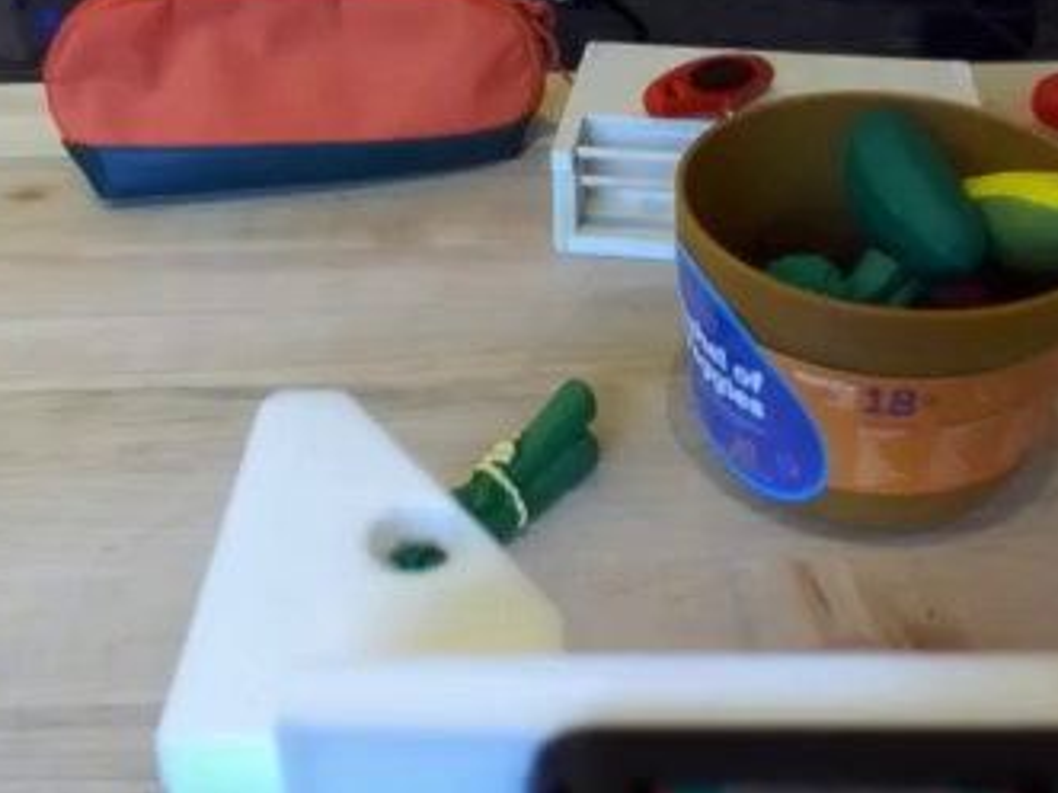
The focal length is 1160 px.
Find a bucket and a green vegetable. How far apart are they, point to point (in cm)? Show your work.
Bucket: pixel (874, 407), depth ≈ 33.8 cm
Green vegetable: pixel (915, 215), depth ≈ 36.5 cm
Offset in the image plane ≈ 6.0 cm
Depth offset = 36.5 - 33.8 = 2.7 cm
Total distance = √(offset in the image plane² + depth offset²) = √(6.0² + 2.7²) = 6.6 cm
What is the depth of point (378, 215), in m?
0.551
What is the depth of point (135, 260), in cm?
52.4
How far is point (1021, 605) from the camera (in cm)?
35.6
